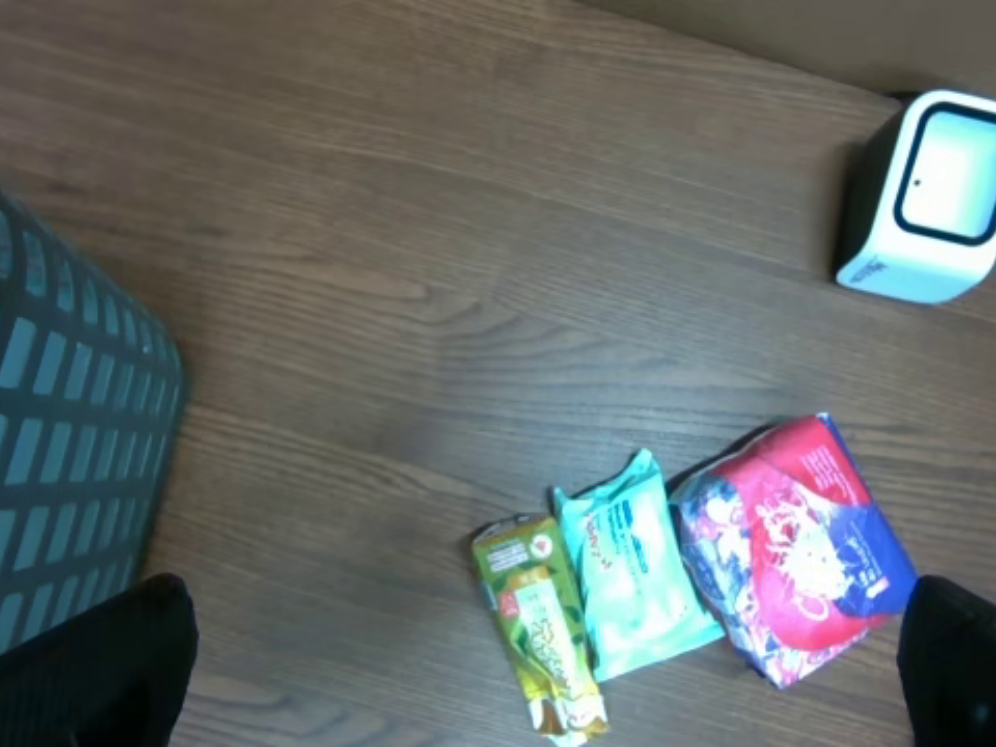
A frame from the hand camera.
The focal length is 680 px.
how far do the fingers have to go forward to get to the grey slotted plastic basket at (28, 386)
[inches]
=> 6.1 inches
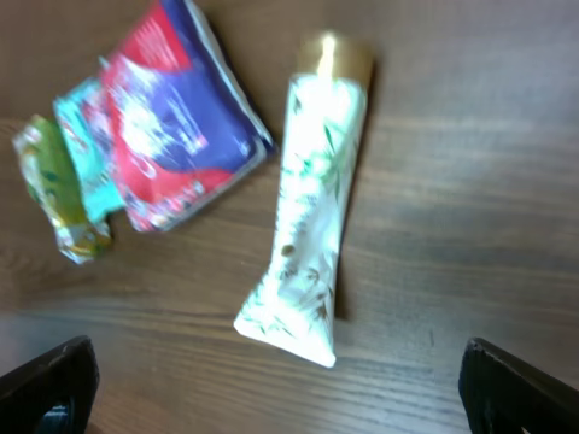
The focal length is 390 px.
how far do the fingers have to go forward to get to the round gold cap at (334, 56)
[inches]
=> 6.8 inches
